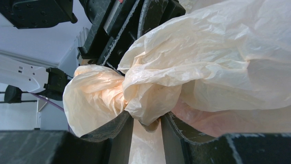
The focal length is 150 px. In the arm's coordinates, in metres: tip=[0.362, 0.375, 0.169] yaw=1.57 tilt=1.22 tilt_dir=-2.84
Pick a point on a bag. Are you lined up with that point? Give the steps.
Bag: at (205, 68)
Where the gripper would land if lowered straight down: (146, 110)
Offset right in the image ≈ 0.069 m
Offset up in the image ≈ 0.019 m
Image right, in the arm's axes = (cos(yaw), sin(yaw)) = (cos(1.57), sin(1.57)) = (0.001, 1.000)
Image up, in the arm's axes = (-sin(yaw), cos(yaw)) = (-1.000, 0.001)
Move = offset right · image right + offset up · image up = 0.069 · (0.001, 1.000) + 0.019 · (-1.000, 0.001) = (-0.019, 0.069) m
Goal = tip + move = (0.362, 0.375) + (-0.019, 0.069) = (0.343, 0.444) m
Length of the move = √((-0.019)² + 0.069²) = 0.072 m
Lined up (within 0.02 m)? 0.072 ≥ 0.02, so no
